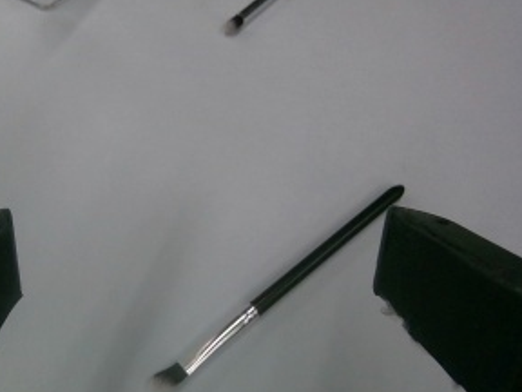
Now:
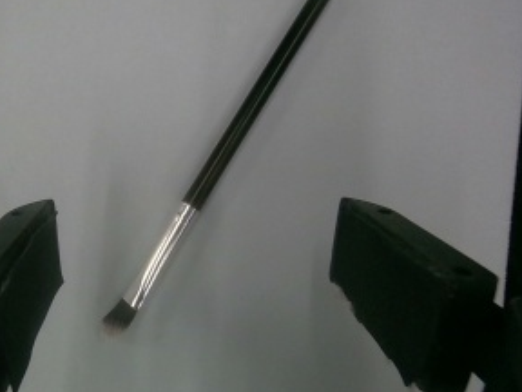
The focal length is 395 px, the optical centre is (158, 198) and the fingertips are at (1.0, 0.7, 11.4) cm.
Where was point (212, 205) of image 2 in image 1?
[275, 314]
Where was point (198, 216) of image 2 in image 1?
[259, 318]
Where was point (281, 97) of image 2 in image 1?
[350, 252]
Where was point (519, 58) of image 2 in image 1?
out of view
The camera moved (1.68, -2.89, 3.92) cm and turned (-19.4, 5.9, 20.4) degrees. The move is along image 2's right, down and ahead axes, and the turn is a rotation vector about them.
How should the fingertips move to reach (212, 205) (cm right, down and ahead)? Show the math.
Same point in image 1: (275, 314)
Lens distortion: small
With the camera's turn undone = (275, 314) rotated by (19.4, -5.9, -20.4) degrees = (238, 140)
Parallax in y = 140 - 205 = -65 px
Pixels from centre = 140 - 198 = -58 px
Depth = (focal length · move down - pixels from centre · move ahead) / parallax = (395 · (-2.89) - (-58) · 3.92) / (-65) = (-1141.55 - (-227.36)) / (-65) = -914.19 / (-65) = 14.1 cm
Right of the camera = (x - centre x) · depth / focal length = (212 - 158) · 14.1 / 395 = 1.9 cm
Down from the camera = (y - centre y) · depth / focal length = (205 - 198) · 14.1 / 395 = 0.2 cm
From the fingertips = (right, down, depth) - fingertips = (1.9, 0.2, 14.1) - (1.0, 0.7, 11.4) = (0.9, -0.5, 2.7) cm
Between the fingers? no
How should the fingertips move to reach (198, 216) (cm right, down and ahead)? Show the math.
Same point in image 1: (259, 318)
Lens distortion: small
With the camera's turn undone = (259, 318) rotated by (19.4, -5.9, -20.4) degrees = (225, 149)
Parallax in y = 149 - 216 = -67 px
Pixels from centre = 149 - 198 = -49 px
Depth = (focal length · move down - pixels from centre · move ahead) / parallax = (395 · (-2.89) - (-49) · 3.92) / (-67) = (-1141.55 - (-192.08)) / (-67) = -949.47 / (-67) = 14.2 cm
Right of the camera = (x - centre x) · depth / focal length = (198 - 158) · 14.2 / 395 = 1.4 cm
Down from the camera = (y - centre y) · depth / focal length = (216 - 198) · 14.2 / 395 = 0.6 cm
From the fingertips = (right, down, depth) - fingertips = (1.4, 0.6, 14.2) - (1.0, 0.7, 11.4) = (0.4, -0.1, 2.8) cm
Between the fingers? no
